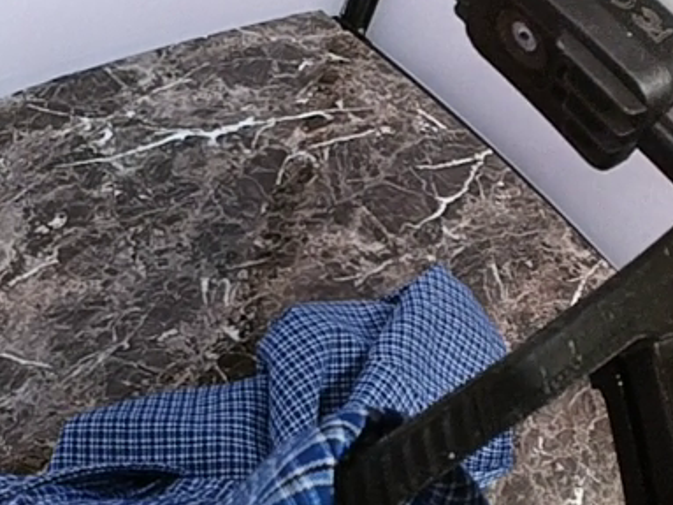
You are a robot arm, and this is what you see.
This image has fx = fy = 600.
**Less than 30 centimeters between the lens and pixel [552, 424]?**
no

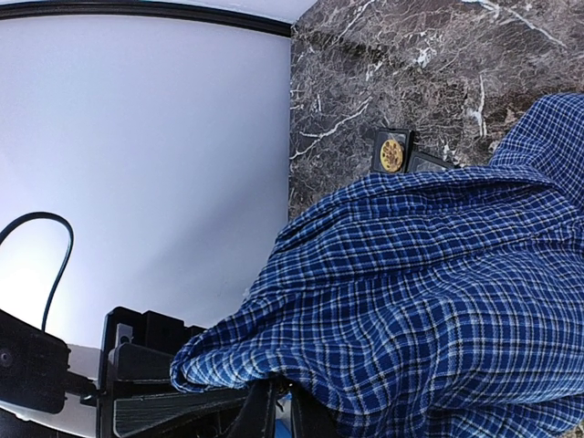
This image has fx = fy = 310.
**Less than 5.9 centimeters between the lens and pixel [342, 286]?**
no

